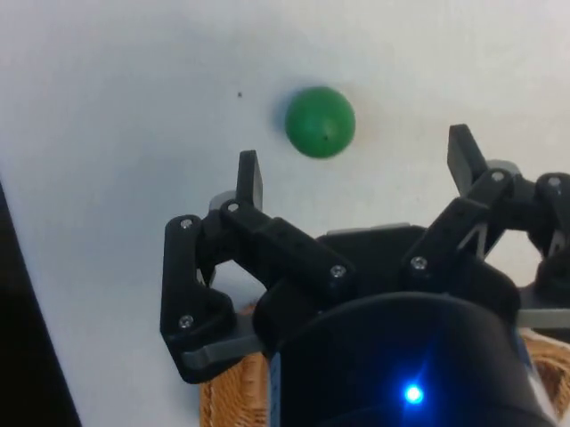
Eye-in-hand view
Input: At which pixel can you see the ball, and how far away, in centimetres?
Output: column 320, row 122, 31.9 cm
